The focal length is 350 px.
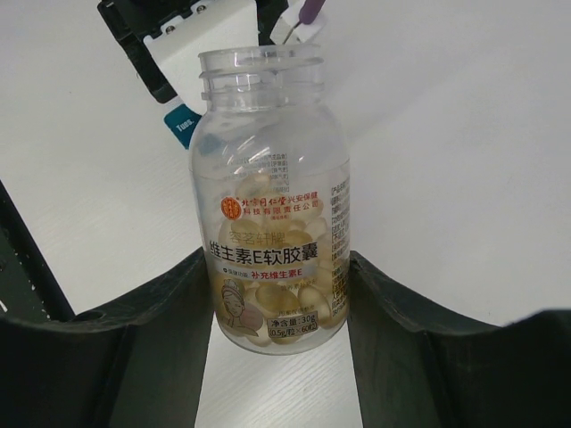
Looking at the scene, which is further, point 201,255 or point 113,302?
point 201,255

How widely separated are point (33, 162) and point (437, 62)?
1.414 feet

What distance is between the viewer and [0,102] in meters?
0.352

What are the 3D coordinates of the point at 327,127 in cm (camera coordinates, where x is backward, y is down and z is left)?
(-10.4, -2.5, -1.2)

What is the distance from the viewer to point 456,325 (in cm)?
6.9

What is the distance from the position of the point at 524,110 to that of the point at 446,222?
0.156 metres

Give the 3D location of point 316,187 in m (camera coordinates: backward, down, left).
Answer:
(-0.097, -0.007, -0.008)

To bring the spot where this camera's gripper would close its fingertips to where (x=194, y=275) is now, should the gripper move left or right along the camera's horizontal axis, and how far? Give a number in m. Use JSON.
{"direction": "left", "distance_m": 0.027}

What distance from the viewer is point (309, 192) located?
9.6 cm

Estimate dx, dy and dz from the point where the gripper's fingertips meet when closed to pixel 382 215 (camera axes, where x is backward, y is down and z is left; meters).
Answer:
(-0.193, -0.016, -0.096)

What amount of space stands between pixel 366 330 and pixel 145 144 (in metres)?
0.313

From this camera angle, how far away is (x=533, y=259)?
340mm

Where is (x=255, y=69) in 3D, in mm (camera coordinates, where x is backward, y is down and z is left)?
(-90, -37, 8)

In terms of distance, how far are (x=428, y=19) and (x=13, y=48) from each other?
17.63 inches

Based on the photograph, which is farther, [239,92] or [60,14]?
[60,14]

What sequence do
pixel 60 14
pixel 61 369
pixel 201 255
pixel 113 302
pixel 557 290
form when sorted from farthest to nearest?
pixel 60 14
pixel 557 290
pixel 201 255
pixel 113 302
pixel 61 369

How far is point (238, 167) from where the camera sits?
9.3cm

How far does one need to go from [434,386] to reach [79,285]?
0.343m

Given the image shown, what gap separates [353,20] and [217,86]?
1.157 feet

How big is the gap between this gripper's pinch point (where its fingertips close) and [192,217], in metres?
0.207

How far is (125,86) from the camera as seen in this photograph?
359mm

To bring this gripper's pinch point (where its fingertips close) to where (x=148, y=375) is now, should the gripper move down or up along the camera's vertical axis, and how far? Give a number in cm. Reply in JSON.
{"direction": "down", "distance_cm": 1.8}

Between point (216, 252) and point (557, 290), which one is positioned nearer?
point (216, 252)

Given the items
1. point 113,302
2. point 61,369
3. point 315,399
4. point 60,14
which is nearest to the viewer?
point 61,369

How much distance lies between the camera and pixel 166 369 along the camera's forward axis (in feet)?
0.288

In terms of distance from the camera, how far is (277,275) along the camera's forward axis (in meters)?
0.100

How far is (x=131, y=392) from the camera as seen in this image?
0.070 meters
